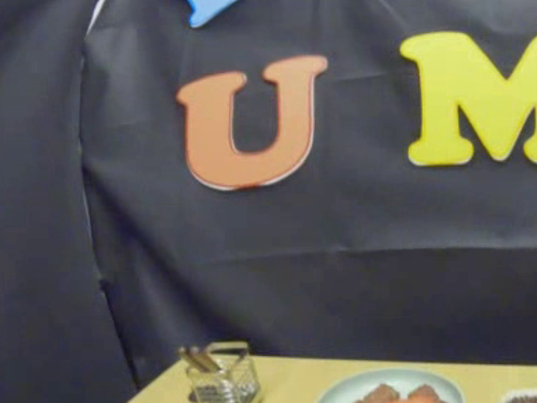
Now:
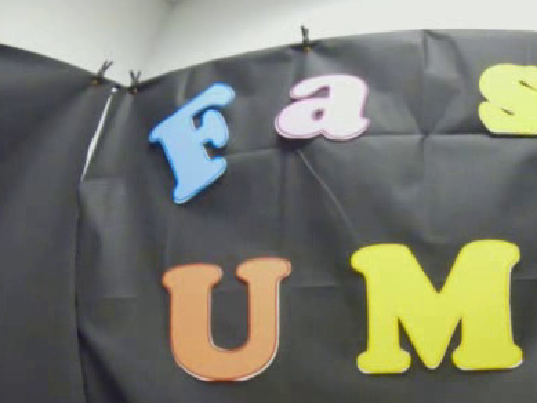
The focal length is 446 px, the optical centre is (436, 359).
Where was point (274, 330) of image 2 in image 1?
[307, 126]
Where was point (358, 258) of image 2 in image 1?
[408, 46]
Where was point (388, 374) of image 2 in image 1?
[446, 166]
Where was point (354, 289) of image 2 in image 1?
[404, 77]
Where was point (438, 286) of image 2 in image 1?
[505, 73]
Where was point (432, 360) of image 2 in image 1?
[500, 151]
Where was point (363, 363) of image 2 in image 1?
[416, 154]
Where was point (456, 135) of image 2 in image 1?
out of view
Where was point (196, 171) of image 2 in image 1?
out of view
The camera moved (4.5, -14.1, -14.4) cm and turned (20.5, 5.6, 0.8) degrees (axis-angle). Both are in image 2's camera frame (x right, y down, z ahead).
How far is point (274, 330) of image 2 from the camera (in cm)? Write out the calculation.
Same point in image 1: (307, 126)
Lens distortion: too large to triangulate
Depth ≈ 92.7 cm
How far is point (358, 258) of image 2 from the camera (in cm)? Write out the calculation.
Same point in image 1: (408, 46)
Lens distortion: too large to triangulate
Depth ≈ 91.7 cm
